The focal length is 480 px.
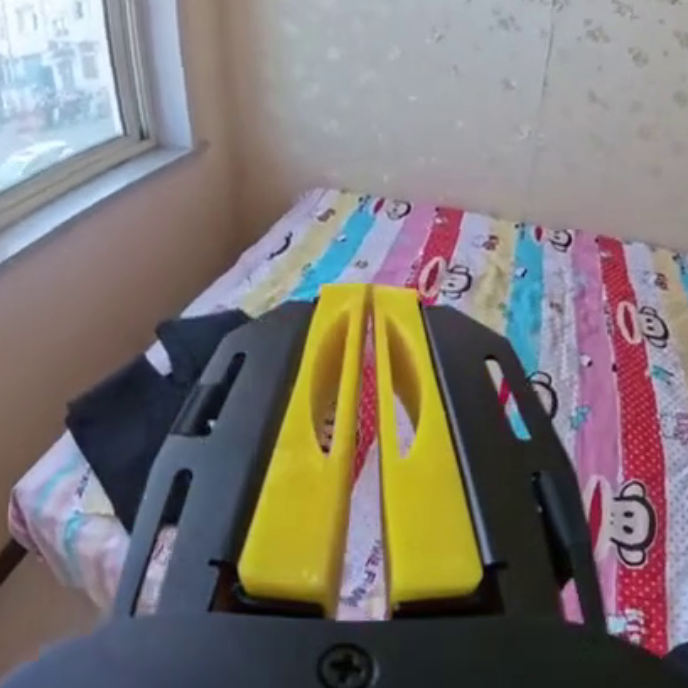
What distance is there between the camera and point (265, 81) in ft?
6.427

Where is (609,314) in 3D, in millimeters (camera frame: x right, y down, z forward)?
(906, -88, 1470)

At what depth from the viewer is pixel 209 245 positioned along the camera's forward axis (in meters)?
2.296

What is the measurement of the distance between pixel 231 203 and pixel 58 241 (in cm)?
106.6

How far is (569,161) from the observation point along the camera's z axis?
1.720 metres

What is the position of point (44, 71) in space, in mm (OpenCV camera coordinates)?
(-1153, -995, 1407)

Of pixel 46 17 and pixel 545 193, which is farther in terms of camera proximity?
pixel 545 193

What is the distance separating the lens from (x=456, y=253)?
176.4cm

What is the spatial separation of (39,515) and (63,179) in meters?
1.263

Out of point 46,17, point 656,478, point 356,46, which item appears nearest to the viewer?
point 656,478

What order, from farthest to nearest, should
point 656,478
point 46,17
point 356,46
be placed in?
point 356,46 → point 46,17 → point 656,478

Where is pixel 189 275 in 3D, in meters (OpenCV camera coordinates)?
(-0.746, -0.319, 2.212)

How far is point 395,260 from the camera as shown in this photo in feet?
5.680

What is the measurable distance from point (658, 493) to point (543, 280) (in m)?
0.898

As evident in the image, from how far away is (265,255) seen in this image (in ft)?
5.776

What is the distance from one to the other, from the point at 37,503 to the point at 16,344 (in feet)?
2.339

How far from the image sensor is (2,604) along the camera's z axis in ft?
4.493

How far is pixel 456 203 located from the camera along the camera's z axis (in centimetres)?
202.4

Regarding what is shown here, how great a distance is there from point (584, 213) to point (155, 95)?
194.9 centimetres

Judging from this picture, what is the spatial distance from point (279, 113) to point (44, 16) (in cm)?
112.0

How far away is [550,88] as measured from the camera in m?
1.568

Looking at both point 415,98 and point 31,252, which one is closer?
point 31,252
